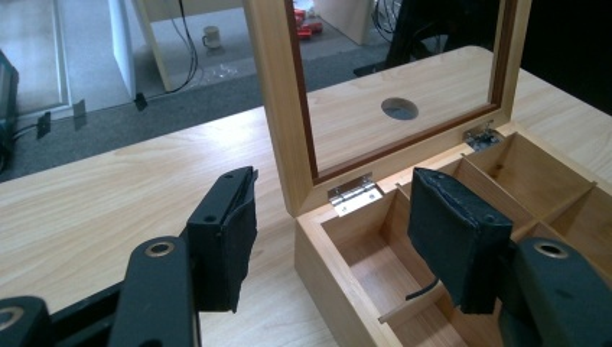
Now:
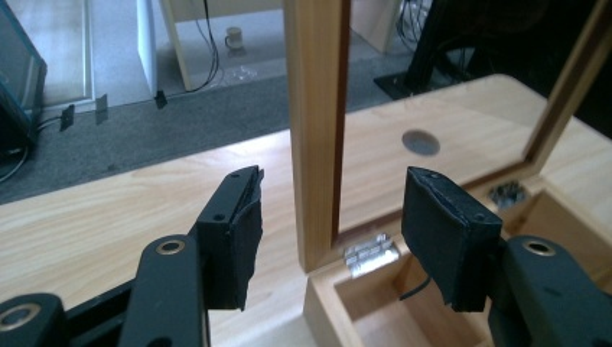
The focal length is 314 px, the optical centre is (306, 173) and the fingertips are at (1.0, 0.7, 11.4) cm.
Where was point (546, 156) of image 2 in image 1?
[514, 101]
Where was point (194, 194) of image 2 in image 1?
[179, 167]
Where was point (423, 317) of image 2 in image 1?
[410, 258]
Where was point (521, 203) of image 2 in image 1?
[496, 147]
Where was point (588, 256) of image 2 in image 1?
[561, 190]
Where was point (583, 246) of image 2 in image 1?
[556, 181]
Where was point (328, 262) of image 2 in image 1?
[314, 207]
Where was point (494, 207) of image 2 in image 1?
[470, 150]
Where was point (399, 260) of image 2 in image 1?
[383, 200]
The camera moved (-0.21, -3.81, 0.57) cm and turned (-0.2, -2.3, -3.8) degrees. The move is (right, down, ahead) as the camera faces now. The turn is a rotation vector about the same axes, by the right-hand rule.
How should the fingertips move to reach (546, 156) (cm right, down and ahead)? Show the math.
Match in image 1: (514, 101)
Lens distortion: small
Without the rotation = (514, 101) rotated by (0.2, 2.3, 3.8) degrees = (537, 113)
Parallax in y = 113 - 156 = -43 px
Pixels from centre = 113 - 173 = -60 px
Depth = (focal length * move down - pixels from centre * move ahead) / parallax = (314 * (-3.81) - (-60) * 0.57) / (-43) = (-1196.34 - (-34.2)) / (-43) = -1162.14 / (-43) = 27.0 cm
Right of the camera ~ 20.8 cm
Down from the camera ~ -1.5 cm
From the fingertips = (right, down, depth) - fingertips = (20.8, -1.5, 27.0) - (1.0, 0.7, 11.4) = (19.8, -2.2, 15.6) cm
Between the fingers? no
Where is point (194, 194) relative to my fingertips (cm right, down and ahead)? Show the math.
Match in image 1: (179, 167)
Lens distortion: small
Without the rotation = (179, 167) rotated by (0.2, 2.3, 3.8) degrees = (194, 158)
Parallax in y = 158 - 194 = -36 px
Pixels from centre = 158 - 173 = -15 px
Depth = (focal length * move down - pixels from centre * move ahead) / parallax = (314 * (-3.81) - (-15) * 0.57) / (-36) = (-1196.34 - (-8.55)) / (-36) = -1187.79 / (-36) = 33.0 cm
Right of the camera = (x - centre x) * depth / focal length = (194 - 306) * 33.0 / 314 = -11.8 cm
Down from the camera = (y - centre y) * depth / focal length = (194 - 173) * 33.0 / 314 = 2.2 cm
From the fingertips = (right, down, depth) - fingertips = (-11.8, 2.2, 33.0) - (1.0, 0.7, 11.4) = (-12.8, 1.5, 21.6) cm
Between the fingers? no
